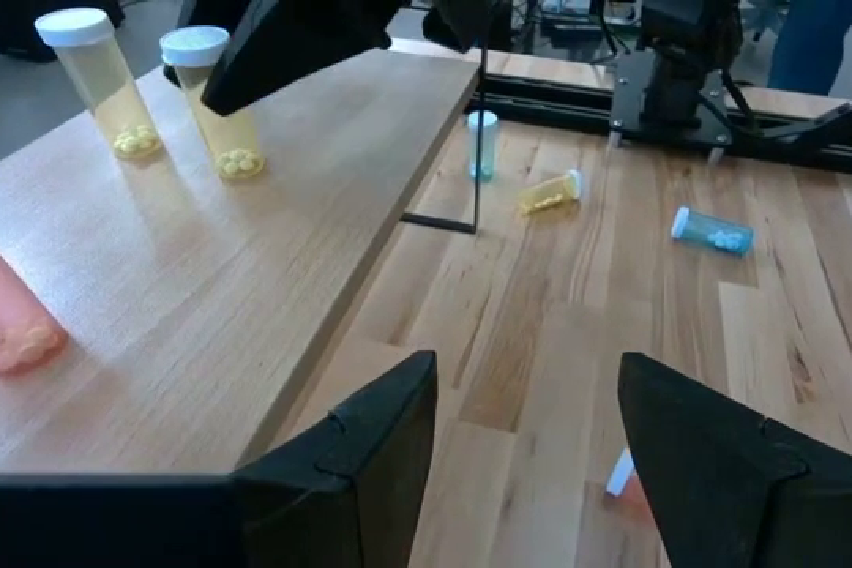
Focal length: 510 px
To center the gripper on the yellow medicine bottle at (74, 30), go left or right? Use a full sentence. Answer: The side of the gripper that the yellow medicine bottle at (74, 30) is on is the left.
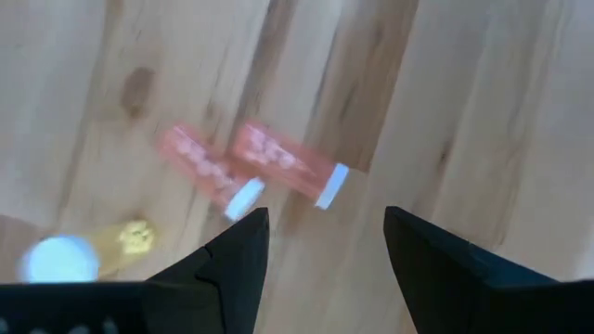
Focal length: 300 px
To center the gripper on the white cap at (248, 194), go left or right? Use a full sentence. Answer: The side of the gripper that the white cap at (248, 194) is on is the left.
